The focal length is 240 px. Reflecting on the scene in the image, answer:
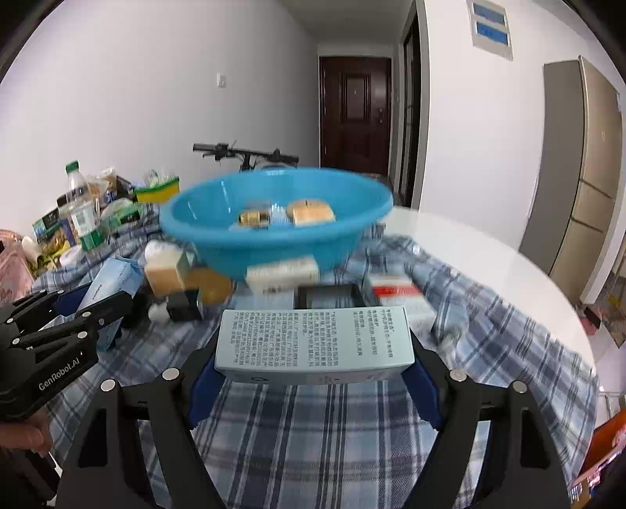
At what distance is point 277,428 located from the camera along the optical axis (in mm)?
153

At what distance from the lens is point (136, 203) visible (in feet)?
1.662

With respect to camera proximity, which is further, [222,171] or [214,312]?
[222,171]

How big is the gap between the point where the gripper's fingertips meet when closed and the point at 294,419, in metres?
0.095

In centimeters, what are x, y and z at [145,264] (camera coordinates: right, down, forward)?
(-28.9, 0.6, 34.6)

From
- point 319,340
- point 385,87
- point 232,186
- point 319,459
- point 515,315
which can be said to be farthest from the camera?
point 385,87

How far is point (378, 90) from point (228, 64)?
10.041ft

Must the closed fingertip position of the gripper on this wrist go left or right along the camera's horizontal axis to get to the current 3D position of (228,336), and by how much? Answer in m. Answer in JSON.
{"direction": "left", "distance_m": 0.034}

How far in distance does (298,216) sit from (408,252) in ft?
0.614

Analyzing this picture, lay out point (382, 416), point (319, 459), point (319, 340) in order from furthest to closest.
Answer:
1. point (382, 416)
2. point (319, 459)
3. point (319, 340)

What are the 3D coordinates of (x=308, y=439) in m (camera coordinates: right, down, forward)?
(-0.002, 0.134, 0.145)

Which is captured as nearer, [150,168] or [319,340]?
[319,340]

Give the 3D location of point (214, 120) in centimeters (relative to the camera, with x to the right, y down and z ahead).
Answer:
(-58.0, -84.6, 117.9)

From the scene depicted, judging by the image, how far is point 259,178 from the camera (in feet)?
1.550

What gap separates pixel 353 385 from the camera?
0.612ft

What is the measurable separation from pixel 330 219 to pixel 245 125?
1.607m

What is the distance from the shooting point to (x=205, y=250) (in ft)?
0.853

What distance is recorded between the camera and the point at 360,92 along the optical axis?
3.252 metres

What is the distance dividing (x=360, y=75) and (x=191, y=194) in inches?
163.60

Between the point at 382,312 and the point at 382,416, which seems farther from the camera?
the point at 382,416

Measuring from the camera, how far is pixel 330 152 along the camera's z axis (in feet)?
13.078

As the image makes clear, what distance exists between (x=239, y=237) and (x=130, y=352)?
18.9 centimetres

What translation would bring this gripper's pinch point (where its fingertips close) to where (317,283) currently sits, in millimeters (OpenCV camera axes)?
(5, -12, 140)

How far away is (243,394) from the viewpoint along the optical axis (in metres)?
0.178

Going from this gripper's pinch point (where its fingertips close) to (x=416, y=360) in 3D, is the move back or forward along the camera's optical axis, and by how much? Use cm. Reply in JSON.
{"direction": "back", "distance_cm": 4.9}

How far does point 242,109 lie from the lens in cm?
143.5

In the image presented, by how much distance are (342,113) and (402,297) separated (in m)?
4.202
